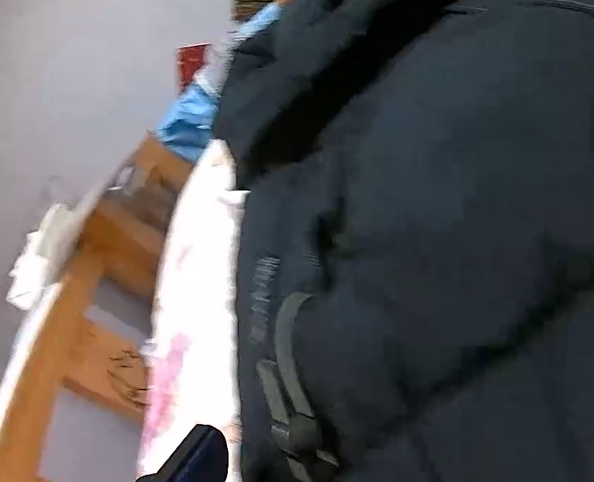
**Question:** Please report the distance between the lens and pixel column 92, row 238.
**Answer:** 25.8 in

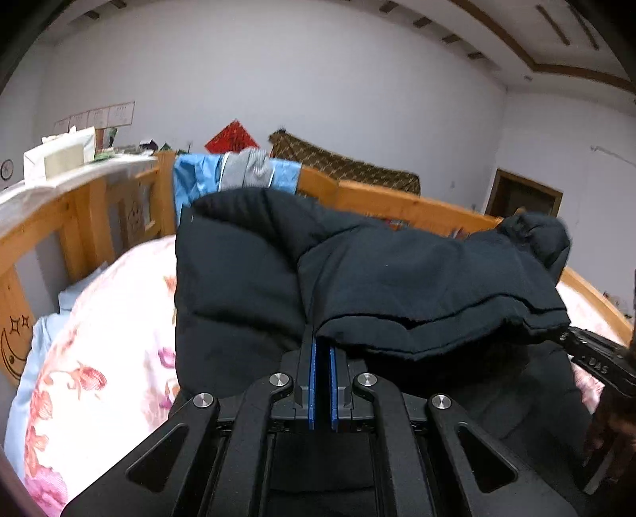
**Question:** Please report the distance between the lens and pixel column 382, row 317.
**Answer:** 3.8 in

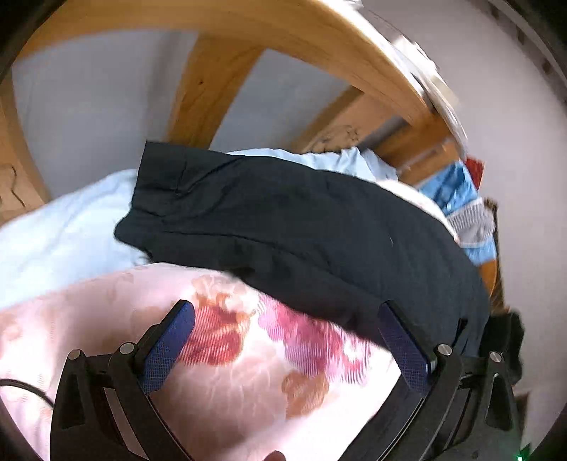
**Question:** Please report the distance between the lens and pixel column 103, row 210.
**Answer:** 6.1 in

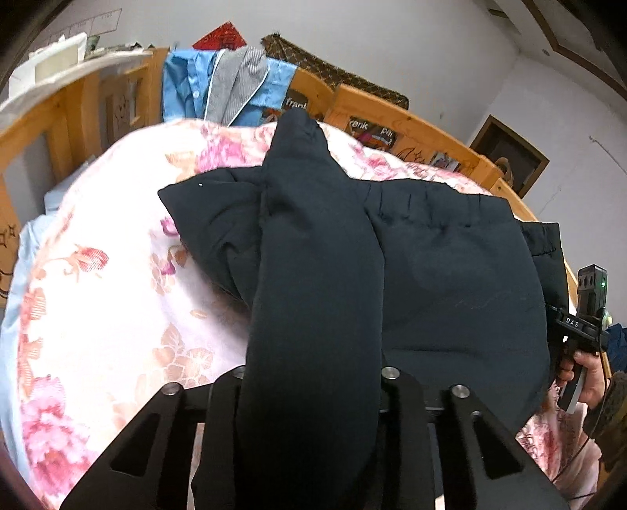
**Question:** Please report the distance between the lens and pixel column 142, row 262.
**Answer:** 5.9 in

